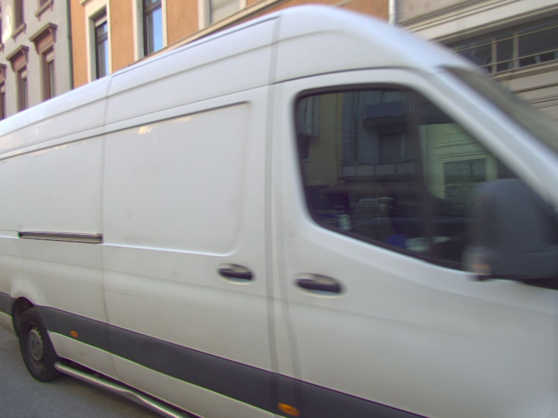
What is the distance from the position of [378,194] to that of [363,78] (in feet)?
1.55

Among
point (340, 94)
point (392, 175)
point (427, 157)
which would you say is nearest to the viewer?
point (427, 157)

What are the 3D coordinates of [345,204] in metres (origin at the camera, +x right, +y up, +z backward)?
(0.29, 0.02, -1.80)

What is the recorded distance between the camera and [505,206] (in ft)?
4.65

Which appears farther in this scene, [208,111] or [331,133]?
[208,111]

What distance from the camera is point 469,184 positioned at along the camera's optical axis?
1472 millimetres

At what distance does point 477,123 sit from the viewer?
1.42m

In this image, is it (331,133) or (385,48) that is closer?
(385,48)

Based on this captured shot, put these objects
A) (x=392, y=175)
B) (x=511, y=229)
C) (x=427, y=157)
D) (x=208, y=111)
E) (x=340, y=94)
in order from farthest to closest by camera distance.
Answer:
(x=208, y=111) > (x=340, y=94) > (x=392, y=175) > (x=427, y=157) > (x=511, y=229)

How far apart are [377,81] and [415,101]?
188mm

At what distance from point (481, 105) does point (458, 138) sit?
0.13 m

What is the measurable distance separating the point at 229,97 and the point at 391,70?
820 millimetres

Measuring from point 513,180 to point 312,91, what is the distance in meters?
0.84

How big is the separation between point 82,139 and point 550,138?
2.91m

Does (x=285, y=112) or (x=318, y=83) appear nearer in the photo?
(x=318, y=83)

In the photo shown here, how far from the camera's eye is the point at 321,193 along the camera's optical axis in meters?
1.82

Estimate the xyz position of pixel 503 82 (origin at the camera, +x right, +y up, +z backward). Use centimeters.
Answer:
(78, 43, -144)

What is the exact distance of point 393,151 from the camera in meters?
1.66

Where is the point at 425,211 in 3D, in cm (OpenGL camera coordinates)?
(55, -1, -154)

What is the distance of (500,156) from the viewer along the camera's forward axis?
141 centimetres

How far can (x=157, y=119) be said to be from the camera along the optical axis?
99.3 inches

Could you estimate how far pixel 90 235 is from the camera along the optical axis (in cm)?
289

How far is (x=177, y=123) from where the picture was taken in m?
2.25
